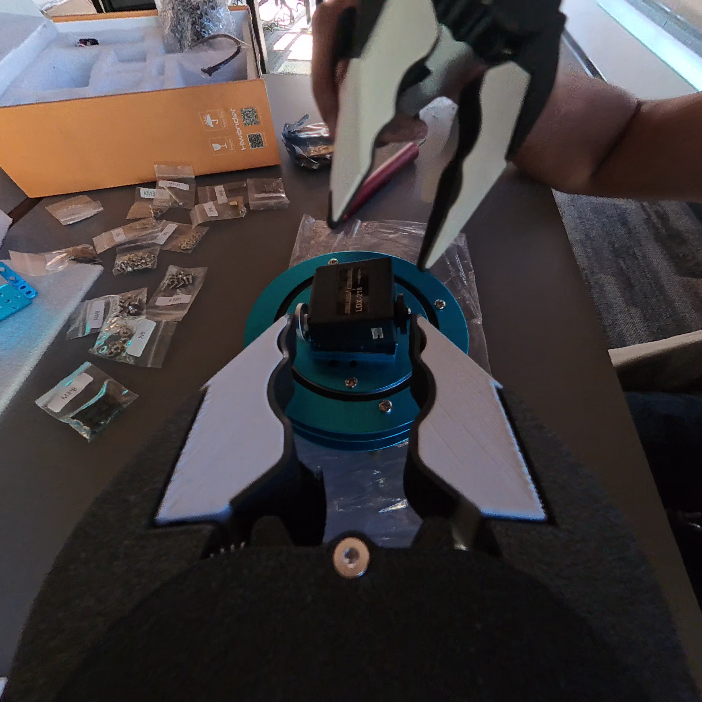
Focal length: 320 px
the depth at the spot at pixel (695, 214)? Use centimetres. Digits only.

154.6

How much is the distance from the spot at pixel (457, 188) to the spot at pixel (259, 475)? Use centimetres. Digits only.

14.9

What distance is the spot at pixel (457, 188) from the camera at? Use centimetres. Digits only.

15.1

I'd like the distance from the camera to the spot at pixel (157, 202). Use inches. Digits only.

13.9

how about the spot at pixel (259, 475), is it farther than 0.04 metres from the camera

yes

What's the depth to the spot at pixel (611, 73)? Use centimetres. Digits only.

229.8

